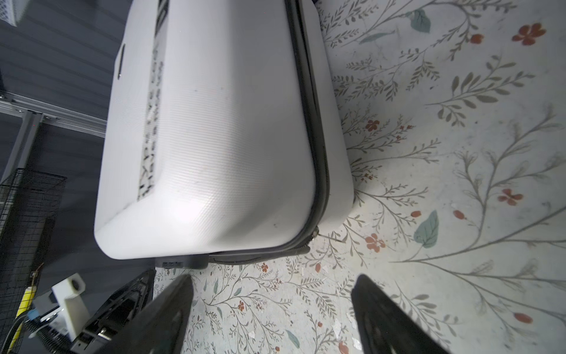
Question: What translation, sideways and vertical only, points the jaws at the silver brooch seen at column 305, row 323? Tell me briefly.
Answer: I can't see the silver brooch here.

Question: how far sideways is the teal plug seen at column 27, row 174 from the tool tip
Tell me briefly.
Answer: No teal plug in view, so I can't say.

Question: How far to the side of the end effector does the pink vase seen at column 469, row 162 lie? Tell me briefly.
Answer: I can't spot any pink vase.

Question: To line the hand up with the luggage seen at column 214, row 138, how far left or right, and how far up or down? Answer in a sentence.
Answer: The lateral and vertical move bringing the gripper in line with the luggage seen at column 214, row 138 is 2.8 centimeters to the left and 5.7 centimeters up.

